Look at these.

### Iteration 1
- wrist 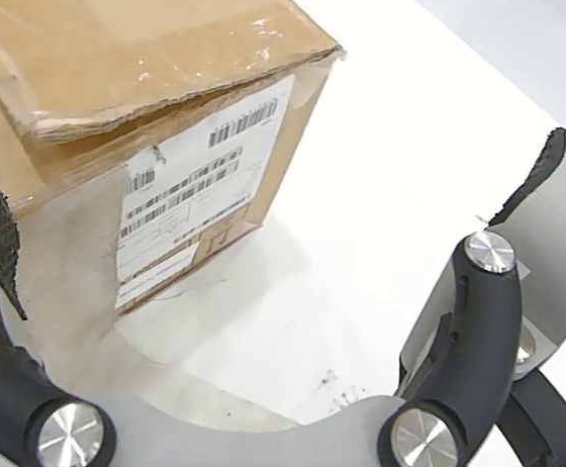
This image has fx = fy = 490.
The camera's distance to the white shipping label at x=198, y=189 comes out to 8 inches.
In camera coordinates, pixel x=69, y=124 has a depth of 5 inches.
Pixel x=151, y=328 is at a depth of 11 inches.

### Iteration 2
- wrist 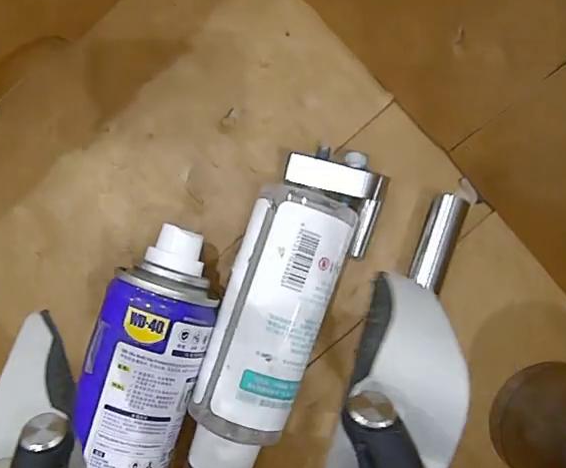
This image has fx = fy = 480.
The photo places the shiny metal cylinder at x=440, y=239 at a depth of 8 inches.
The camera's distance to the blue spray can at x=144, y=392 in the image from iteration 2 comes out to 7 inches.

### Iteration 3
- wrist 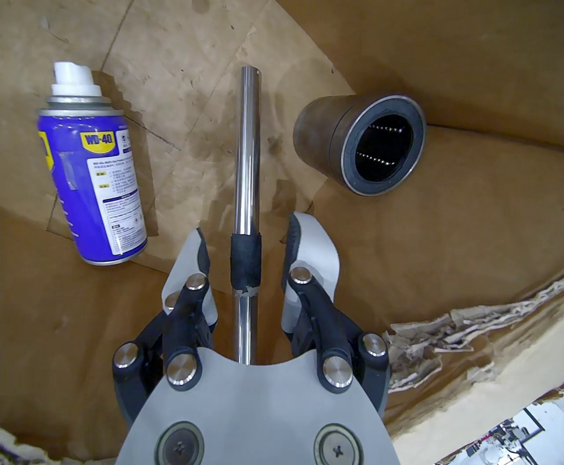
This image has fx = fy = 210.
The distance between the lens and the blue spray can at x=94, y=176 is 5 inches.
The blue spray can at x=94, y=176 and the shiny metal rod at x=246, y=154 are 3 inches apart.
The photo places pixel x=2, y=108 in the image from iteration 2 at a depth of 8 inches.

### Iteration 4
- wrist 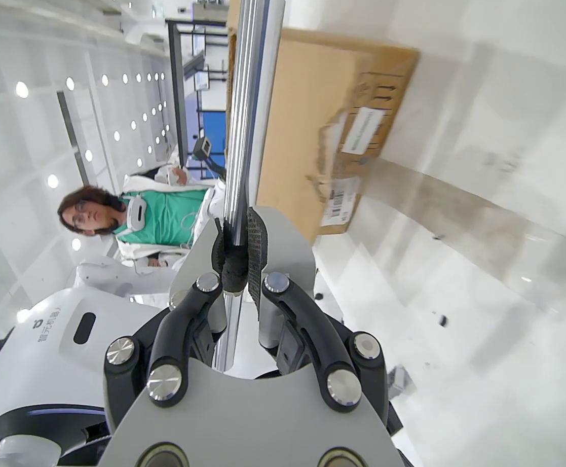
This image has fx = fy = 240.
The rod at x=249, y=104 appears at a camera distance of 4 inches.
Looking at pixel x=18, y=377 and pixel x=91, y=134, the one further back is pixel x=91, y=134.
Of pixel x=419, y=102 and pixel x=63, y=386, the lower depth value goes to pixel x=419, y=102.

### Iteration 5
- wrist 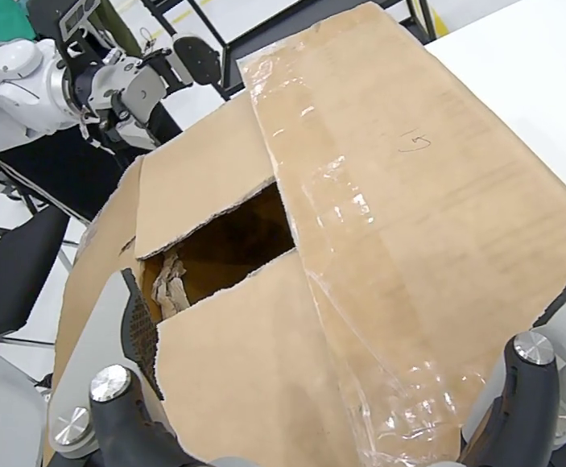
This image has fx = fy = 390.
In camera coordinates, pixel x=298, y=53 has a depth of 12 inches.
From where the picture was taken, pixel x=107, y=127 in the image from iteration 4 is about 169 inches away.
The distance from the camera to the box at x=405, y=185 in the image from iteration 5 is 7 inches.
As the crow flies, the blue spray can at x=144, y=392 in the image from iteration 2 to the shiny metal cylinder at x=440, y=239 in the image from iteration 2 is 5 inches.
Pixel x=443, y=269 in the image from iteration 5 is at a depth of 6 inches.
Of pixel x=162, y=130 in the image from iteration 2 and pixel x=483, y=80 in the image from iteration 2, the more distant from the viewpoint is pixel x=162, y=130 in the image from iteration 2.
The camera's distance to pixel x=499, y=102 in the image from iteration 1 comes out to 17 inches.
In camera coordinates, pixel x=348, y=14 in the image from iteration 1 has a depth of 17 inches.
